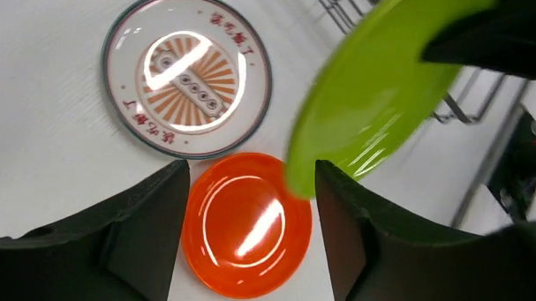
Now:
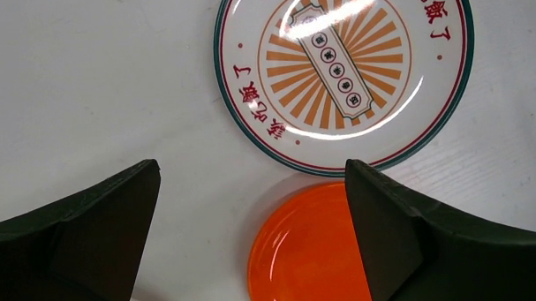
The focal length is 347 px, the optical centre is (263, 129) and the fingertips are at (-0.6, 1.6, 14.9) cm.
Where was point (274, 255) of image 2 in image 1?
[203, 223]
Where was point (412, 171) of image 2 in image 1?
[263, 137]
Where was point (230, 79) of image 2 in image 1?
[123, 111]
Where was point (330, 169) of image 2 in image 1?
[213, 151]
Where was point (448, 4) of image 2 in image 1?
[244, 33]
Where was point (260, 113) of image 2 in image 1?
[153, 129]
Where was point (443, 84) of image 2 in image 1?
[260, 79]
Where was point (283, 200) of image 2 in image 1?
[193, 182]
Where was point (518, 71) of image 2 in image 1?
[296, 63]
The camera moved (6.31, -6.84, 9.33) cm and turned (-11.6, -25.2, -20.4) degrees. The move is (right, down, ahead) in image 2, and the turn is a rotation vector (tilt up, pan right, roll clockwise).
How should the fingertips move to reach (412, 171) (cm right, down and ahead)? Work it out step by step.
In image 1: (263, 137)
Lens distortion: small
With the camera's turn undone = (263, 137) rotated by (11.6, 25.2, 20.4) degrees = (435, 93)
Parallax in y = 93 − 171 = -78 px
Pixels from centre = 93 − 129 = -36 px
Depth = (focal length × move down − pixels from centre × move ahead) / parallax = (347 × (-6.84) − (-36) × 9.33) / (-78) = (-2373.48 − (-335.88)) / (-78) = -2037.6 / (-78) = 26.1 cm
Right of the camera = (x − centre x) × depth / focal length = (412 − 263) × 26.1 / 347 = 11.2 cm
Down from the camera = (y − centre y) × depth / focal length = (171 − 129) × 26.1 / 347 = 3.2 cm
From the fingertips = (right, down, depth) − fingertips = (11.2, 3.2, 26.1) − (-0.6, 1.6, 14.9) = (11.8, 1.6, 11.2) cm
If I closed now, would that point be between the fingertips? no
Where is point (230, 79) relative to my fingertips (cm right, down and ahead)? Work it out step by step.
In image 1: (123, 111)
Lens distortion: small
With the camera's turn undone = (123, 111) rotated by (11.6, 25.2, 20.4) degrees = (305, 22)
Parallax in x = 305 − 230 = 75 px
Pixels from centre = 305 − 263 = 42 px
Depth = (focal length × move right − pixels from centre × move ahead) / parallax = (347 × 6.31 − 42 × 9.33) / 75 = (2189.57 − 391.86) / 75 = 1797.71 / 75 = 24.0 cm
Right of the camera = (x − centre x) × depth / focal length = (230 − 263) × 24.0 / 347 = -2.3 cm
Down from the camera = (y − centre y) × depth / focal length = (79 − 129) × 24.0 / 347 = -3.5 cm
From the fingertips = (right, down, depth) − fingertips = (-2.3, -3.5, 24.0) − (-0.6, 1.6, 14.9) = (-1.7, -5.1, 9.1) cm
If I closed now, would that point be between the fingertips? no
